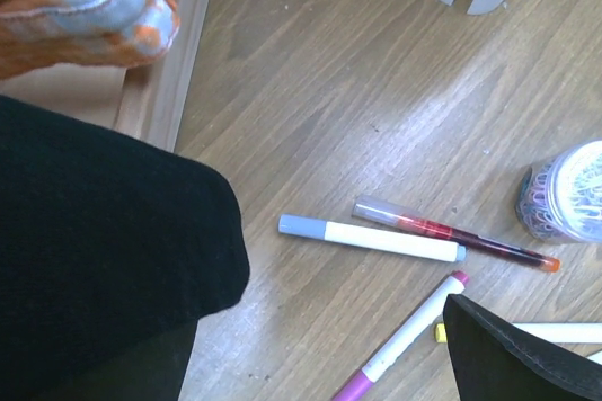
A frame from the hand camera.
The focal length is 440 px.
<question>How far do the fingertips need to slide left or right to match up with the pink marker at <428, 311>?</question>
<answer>right by 0.07 m</answer>
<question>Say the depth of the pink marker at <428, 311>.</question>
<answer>0.29 m</answer>
